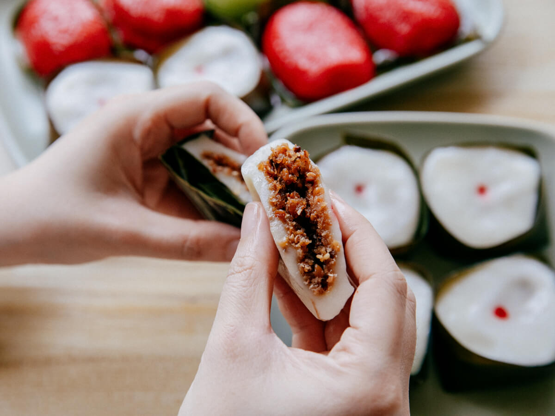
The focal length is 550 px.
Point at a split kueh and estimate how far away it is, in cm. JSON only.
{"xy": [301, 224], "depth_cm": 20.1}
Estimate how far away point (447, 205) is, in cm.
28.2
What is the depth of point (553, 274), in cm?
27.1
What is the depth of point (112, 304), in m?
0.28
